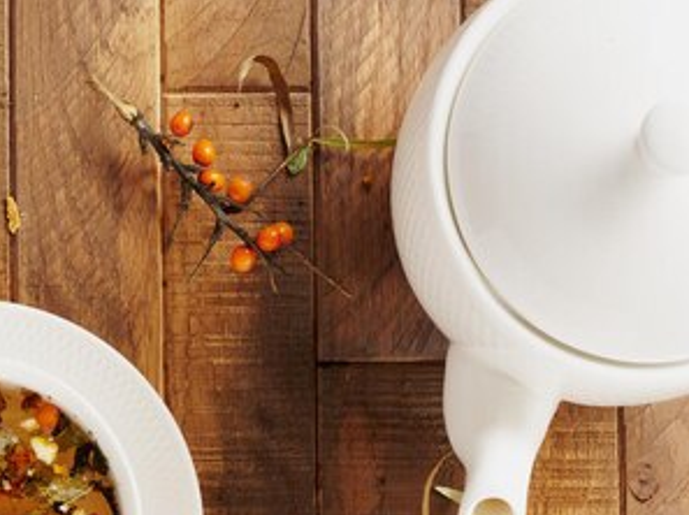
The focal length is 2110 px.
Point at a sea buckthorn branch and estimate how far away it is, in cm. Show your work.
Location: (214, 196)
Opposite edges: (93, 77), (344, 293)
Size in pixels = sqrt((344 - 93)^2 + (293 - 77)^2) = 331 px
True size: about 11.1 cm
Depth = focal length * true size / size in pixels = 2110 * 11.1 / 331 = 70.8 cm
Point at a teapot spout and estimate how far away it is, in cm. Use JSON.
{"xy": [492, 446], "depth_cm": 60.5}
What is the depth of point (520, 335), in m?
0.586
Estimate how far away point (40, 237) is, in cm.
71.9
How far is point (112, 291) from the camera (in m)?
0.718
